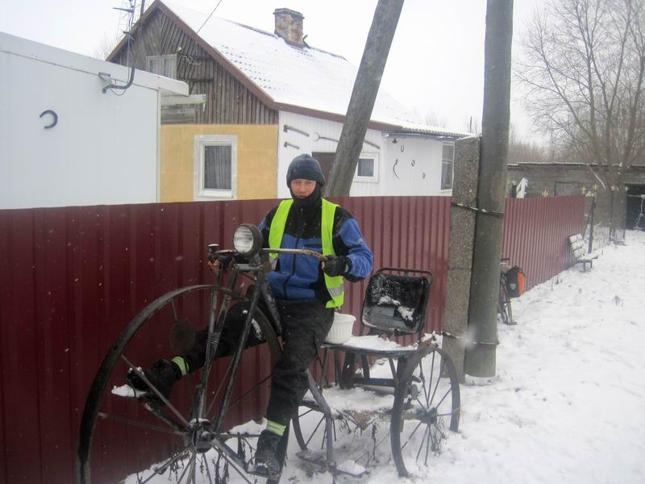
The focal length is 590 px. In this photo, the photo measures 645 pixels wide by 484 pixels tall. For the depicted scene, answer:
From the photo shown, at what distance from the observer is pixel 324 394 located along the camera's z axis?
3.91m

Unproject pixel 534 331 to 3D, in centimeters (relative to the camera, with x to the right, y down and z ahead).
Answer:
(265, 111, 736)

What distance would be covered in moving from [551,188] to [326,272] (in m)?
31.0

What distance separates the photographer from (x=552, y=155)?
163 ft

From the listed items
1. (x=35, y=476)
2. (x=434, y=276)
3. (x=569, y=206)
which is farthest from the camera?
(x=569, y=206)

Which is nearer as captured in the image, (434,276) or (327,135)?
(434,276)

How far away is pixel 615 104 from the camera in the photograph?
27.3 m

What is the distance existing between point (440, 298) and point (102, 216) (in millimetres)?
4904

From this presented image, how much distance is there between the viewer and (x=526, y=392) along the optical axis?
17.0 feet

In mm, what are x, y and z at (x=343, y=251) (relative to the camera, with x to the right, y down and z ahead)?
(126, 55, 3471)

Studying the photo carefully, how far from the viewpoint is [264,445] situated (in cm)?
289

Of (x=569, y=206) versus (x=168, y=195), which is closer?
(x=569, y=206)

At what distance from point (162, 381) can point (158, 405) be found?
4.2 inches

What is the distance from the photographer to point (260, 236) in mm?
2973

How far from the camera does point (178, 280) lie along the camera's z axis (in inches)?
149

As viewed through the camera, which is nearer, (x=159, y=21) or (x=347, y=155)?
(x=347, y=155)

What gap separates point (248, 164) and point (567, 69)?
65.0ft

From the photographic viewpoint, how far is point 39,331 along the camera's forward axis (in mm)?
2996

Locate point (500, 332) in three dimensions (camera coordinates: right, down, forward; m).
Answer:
(2.19, 1.12, 7.28)

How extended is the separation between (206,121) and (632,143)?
1989 cm

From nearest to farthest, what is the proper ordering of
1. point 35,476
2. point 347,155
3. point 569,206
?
1. point 35,476
2. point 347,155
3. point 569,206

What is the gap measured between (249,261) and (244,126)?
11881mm

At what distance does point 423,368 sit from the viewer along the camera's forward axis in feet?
19.6
